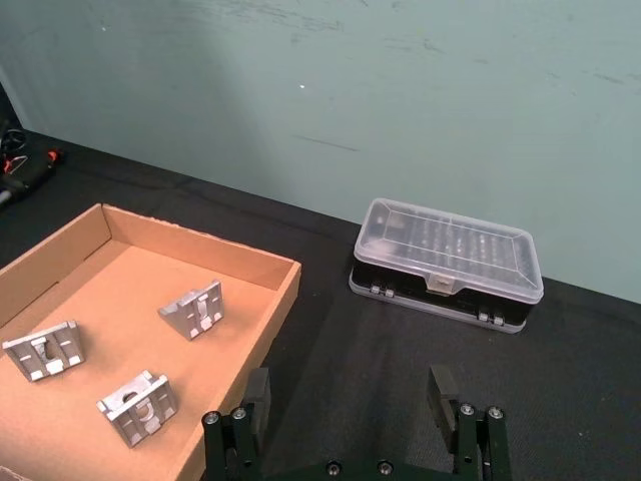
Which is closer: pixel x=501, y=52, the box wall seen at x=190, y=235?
The box wall seen at x=190, y=235, it seems.

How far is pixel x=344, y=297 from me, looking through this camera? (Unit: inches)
Depth: 14.0in.

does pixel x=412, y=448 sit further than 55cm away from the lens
No.

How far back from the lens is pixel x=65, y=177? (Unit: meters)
Maybe 0.461m.

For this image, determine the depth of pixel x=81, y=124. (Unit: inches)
35.8in or so.

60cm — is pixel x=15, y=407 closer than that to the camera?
Yes.

